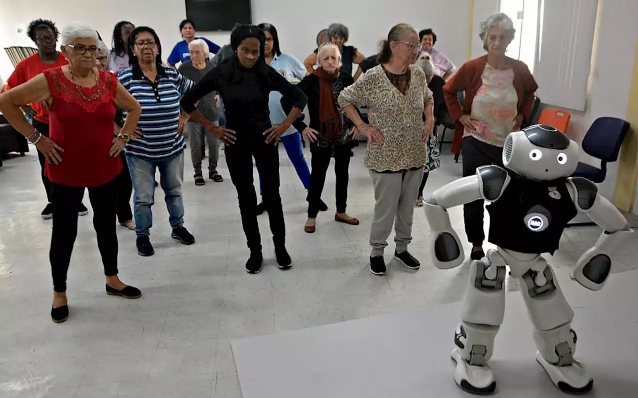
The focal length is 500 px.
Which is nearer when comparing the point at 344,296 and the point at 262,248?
the point at 344,296

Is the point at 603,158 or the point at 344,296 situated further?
the point at 603,158

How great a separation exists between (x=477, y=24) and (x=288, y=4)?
2.55 meters

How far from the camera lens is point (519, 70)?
8.48 feet

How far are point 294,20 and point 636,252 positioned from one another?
5.32 m

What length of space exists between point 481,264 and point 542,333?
337 millimetres

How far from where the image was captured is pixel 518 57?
17.5 ft

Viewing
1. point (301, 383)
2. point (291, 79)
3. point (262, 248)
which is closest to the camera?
point (301, 383)

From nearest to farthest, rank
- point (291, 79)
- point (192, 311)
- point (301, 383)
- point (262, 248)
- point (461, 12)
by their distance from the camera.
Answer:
1. point (301, 383)
2. point (192, 311)
3. point (262, 248)
4. point (291, 79)
5. point (461, 12)

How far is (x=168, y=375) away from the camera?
1996mm

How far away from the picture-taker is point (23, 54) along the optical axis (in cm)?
684

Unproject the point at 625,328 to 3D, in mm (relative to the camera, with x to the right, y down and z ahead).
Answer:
(1272, 539, 2094)

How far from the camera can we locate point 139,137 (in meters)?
2.89

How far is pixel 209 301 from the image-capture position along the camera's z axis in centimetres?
260

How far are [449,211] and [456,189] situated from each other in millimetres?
2353

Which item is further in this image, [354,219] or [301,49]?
[301,49]

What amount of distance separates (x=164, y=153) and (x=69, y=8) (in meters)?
5.15

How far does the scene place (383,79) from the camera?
2.50 m

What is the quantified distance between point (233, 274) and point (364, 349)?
3.71 ft

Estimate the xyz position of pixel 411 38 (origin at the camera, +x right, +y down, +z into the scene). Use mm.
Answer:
(446, -773, 2416)

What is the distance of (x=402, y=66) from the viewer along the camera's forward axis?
2494 mm

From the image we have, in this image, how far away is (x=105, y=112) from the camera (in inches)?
88.7

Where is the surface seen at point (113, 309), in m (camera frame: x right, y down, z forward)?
(-1.03, 0.56, 2.53)
